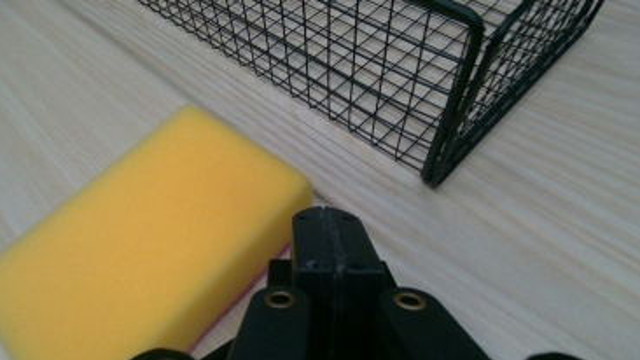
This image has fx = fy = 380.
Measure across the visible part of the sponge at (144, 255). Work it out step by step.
True size: about 7.2 cm
Edges: (88, 185), (206, 331)
Apparent size = sqrt((206 - 88)^2 + (331 - 185)^2) = 188 px
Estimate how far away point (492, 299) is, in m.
0.14
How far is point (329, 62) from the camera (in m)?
0.21
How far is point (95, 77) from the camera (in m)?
0.23
